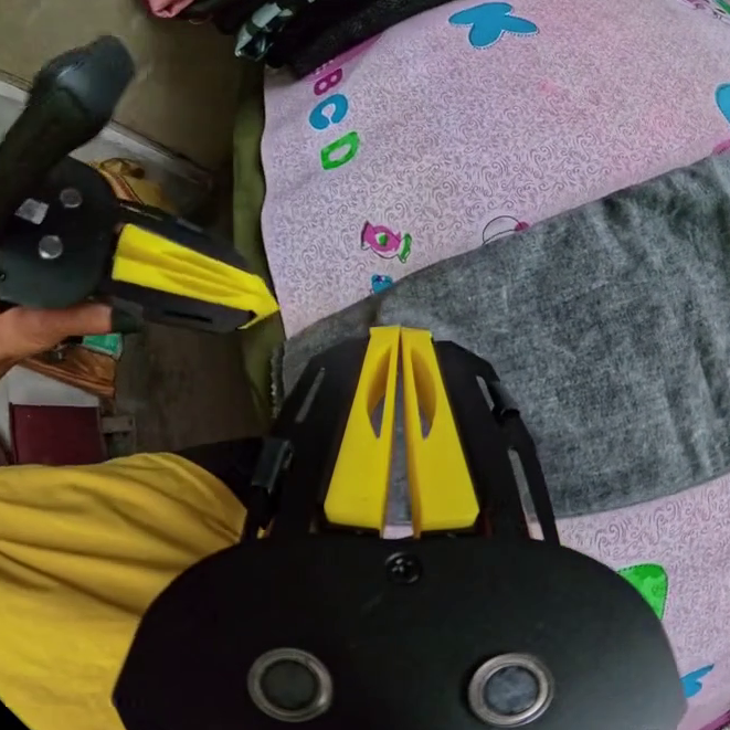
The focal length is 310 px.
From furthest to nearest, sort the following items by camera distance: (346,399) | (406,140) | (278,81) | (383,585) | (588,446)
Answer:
(278,81) → (406,140) → (588,446) → (346,399) → (383,585)

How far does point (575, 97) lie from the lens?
12.9cm

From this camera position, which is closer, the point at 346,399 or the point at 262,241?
the point at 346,399

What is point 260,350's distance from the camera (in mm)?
250

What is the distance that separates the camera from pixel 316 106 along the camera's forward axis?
0.231 m

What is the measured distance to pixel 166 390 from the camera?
1619 millimetres

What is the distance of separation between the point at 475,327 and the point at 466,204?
0.262ft

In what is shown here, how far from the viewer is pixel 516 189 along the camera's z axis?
15.3 cm

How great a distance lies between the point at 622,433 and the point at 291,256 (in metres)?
0.248

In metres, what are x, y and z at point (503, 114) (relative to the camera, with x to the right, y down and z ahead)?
(0.094, -0.172, 0.155)

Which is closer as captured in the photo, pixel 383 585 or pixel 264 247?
pixel 383 585

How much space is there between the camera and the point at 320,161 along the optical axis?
0.222 m

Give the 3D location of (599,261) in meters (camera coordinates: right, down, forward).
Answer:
(0.125, -0.052, 0.129)

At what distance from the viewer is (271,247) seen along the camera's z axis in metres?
0.238

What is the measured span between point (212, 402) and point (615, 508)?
5.033ft

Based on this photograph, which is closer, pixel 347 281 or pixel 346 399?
pixel 346 399

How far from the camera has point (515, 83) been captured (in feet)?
0.487

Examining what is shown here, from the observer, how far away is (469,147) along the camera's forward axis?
0.544 ft

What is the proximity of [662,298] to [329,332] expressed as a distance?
0.200 m

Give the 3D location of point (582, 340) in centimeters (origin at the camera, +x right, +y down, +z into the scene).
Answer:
(11.2, -1.0, 13.4)

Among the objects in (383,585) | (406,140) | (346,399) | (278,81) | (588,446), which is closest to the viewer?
(383,585)

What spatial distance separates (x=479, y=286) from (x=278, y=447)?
0.130 m
